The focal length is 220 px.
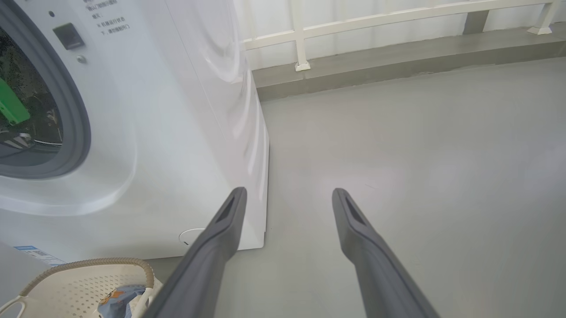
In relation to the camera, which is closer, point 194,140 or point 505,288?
point 194,140

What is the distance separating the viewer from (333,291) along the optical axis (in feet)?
1.253

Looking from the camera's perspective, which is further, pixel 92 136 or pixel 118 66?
pixel 92 136

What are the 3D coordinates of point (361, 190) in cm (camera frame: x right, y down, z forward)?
(19.9, 7.8, 53.7)

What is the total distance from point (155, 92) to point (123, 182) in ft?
0.617

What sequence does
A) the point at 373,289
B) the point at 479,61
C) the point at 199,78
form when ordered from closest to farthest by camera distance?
1. the point at 373,289
2. the point at 199,78
3. the point at 479,61

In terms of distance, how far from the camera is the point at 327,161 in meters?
0.637

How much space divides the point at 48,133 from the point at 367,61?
41.22 inches

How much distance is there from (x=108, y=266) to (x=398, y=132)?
30.89 inches

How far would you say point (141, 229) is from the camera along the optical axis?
388mm

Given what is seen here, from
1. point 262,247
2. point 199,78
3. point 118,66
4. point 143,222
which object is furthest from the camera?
point 262,247

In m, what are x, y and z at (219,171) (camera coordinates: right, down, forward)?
(-0.084, 0.017, 0.291)

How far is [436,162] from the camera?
55.6 cm

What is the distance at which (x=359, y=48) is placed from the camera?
3.378 feet

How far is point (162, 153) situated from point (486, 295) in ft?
1.767

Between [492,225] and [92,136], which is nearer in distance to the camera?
[92,136]

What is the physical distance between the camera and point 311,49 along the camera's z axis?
101.4 cm

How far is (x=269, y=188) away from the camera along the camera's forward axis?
0.597 meters

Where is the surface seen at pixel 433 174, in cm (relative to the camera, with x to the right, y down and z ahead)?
(37.7, 4.0, 53.0)

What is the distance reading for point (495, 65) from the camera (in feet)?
2.766

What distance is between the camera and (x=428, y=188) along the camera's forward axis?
1.655ft

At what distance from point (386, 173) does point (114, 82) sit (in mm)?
574

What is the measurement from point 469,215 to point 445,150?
0.678 ft
